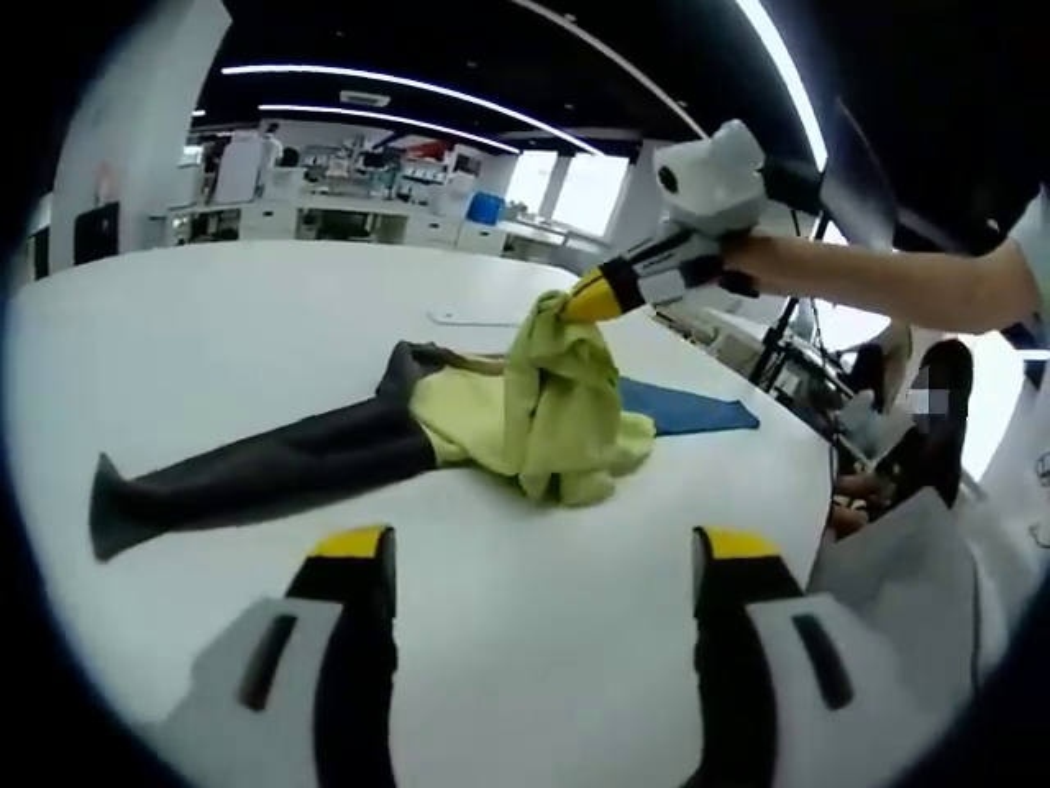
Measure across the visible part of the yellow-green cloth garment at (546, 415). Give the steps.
Physical span ≈ 13.1 cm
Edge pixels: (478, 463), (615, 368)
Span in the image = √((615 − 478)² + (463 − 368)²) = 167 px
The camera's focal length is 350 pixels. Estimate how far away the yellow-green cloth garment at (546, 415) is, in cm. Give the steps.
Depth = focal length × physical span ÷ span in the image = 350 × 13.1 ÷ 167 = 27.5 cm
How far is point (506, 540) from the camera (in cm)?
22.3
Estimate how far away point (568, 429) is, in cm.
26.2
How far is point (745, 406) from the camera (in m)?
0.636
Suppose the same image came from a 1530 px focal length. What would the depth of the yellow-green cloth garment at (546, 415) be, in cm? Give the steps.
Depth = focal length × physical span ÷ span in the image = 1530 × 13.1 ÷ 167 = 120.0 cm
